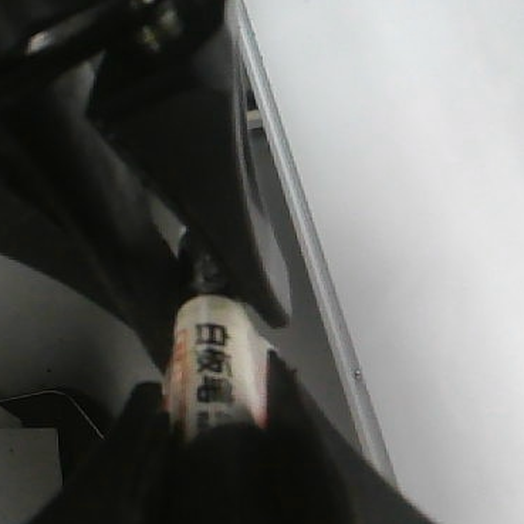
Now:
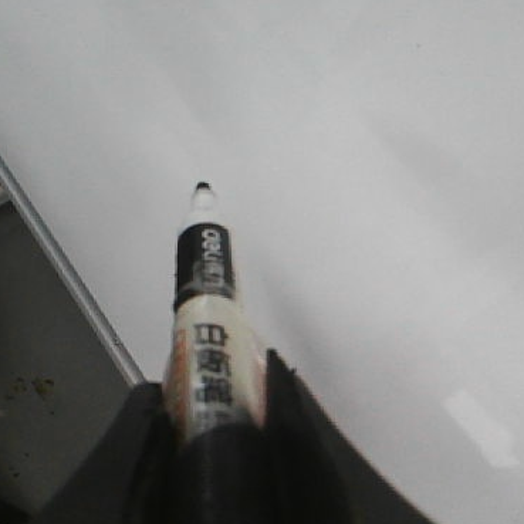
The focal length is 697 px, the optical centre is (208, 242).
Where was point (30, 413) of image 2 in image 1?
hidden
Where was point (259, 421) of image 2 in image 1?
on the gripper
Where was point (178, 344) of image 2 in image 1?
moved
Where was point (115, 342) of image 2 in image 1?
[352, 373]
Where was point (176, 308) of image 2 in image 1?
moved
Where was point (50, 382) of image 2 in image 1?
hidden
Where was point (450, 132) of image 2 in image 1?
out of view
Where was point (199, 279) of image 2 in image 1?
moved
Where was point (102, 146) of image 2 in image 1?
[423, 168]
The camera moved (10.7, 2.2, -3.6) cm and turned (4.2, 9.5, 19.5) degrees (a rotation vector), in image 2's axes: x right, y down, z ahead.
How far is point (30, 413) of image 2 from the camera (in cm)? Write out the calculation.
In image 1: hidden, so can't triangulate
Depth by eye ~ 112.1 cm
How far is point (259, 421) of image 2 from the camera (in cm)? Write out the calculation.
In image 1: it moves with the camera, so can't triangulate
Depth by eye ~ 9.6 cm
